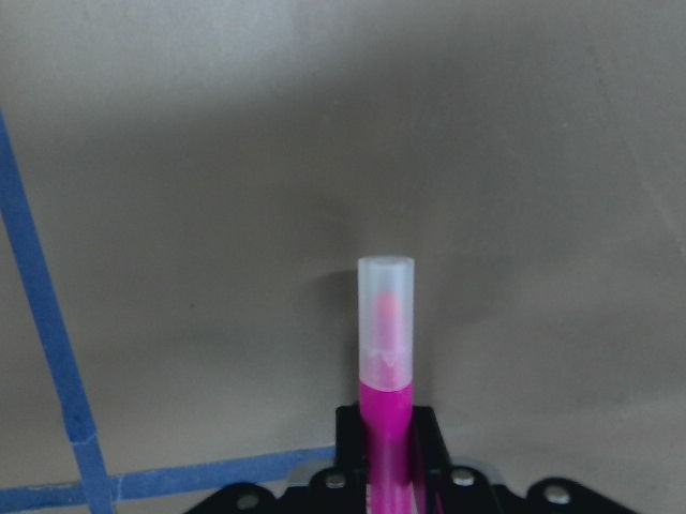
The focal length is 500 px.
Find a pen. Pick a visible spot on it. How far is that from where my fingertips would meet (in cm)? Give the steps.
Where the fingertips would meet: at (384, 437), depth ≈ 16.0 cm
Pen: at (384, 277), depth ≈ 13.7 cm
Ahead = object depth - fingertip depth = 13.7 - 16.0 = -2.3 cm
Right of the fingertips ≈ -0.2 cm
Down from the fingertips ≈ -5.2 cm
Total distance = √(ahead² + right² + down²) = √((-2.3)² + (-0.2)² + (-5.2)²) = 5.7 cm
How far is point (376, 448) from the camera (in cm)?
14.1
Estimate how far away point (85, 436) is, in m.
0.17
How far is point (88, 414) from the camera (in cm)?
16.9
